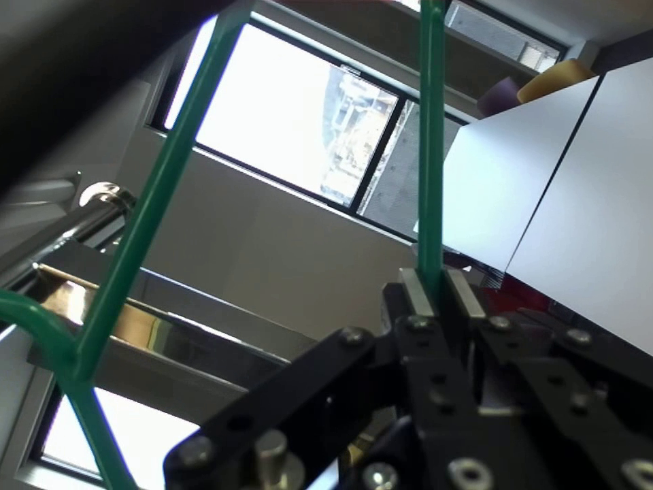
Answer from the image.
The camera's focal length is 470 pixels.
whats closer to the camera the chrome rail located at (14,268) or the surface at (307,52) The chrome rail located at (14,268) is the nearer one.
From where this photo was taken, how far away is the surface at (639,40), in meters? Close to 2.930 m.
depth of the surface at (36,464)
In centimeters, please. Approximately 386.8 cm.
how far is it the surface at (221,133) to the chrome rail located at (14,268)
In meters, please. Looks like 3.578 m.
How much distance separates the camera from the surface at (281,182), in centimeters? 359.1 cm from the camera.
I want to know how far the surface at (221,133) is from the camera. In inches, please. It's 141.8 in away.
